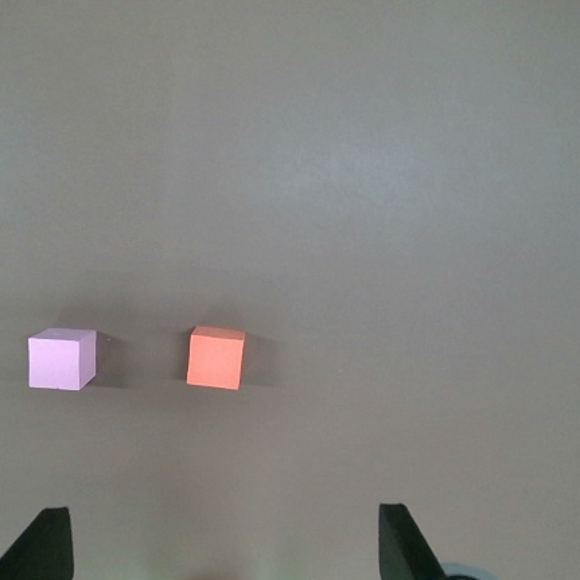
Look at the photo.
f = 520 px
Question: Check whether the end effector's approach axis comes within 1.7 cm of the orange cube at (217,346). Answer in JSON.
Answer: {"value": false}

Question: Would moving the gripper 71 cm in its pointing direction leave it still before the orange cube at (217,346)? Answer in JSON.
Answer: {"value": false}

